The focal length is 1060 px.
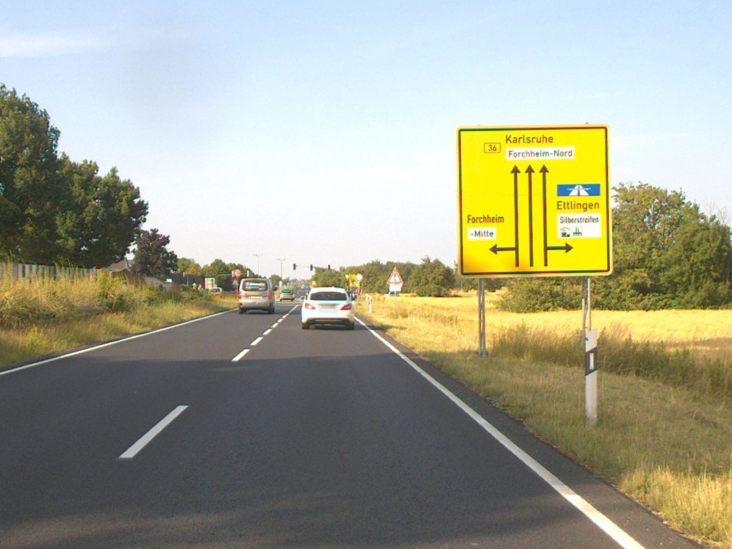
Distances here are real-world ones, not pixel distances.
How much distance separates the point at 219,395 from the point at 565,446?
5.85 meters

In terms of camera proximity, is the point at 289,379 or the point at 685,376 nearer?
the point at 289,379

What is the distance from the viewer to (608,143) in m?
24.1

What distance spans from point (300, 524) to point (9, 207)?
70607 mm

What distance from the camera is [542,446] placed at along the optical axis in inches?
400

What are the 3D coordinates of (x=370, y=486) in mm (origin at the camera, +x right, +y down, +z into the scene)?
(33, 1540, 8029)

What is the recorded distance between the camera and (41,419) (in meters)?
11.7

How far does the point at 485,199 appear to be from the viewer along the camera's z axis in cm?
2392

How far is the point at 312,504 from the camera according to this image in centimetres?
743

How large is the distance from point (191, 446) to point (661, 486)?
14.0ft

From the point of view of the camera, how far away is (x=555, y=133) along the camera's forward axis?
2401 cm

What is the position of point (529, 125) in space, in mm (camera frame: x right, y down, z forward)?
(3686, -3199, 23978)

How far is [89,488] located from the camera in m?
7.84

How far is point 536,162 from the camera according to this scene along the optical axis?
24.0 metres

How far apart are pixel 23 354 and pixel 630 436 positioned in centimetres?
1480

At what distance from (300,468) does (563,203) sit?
16251mm

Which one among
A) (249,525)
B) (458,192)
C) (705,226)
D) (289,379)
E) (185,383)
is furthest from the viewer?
(705,226)

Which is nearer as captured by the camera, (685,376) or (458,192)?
(685,376)

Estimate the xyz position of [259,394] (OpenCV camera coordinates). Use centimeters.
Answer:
(-149, 161, 1475)

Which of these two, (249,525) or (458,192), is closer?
(249,525)

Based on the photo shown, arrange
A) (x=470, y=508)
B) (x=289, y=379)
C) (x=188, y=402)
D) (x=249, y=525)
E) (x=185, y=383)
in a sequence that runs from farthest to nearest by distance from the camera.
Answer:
1. (x=289, y=379)
2. (x=185, y=383)
3. (x=188, y=402)
4. (x=470, y=508)
5. (x=249, y=525)

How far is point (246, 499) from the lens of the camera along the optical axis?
7.51 metres

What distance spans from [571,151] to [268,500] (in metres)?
17.9
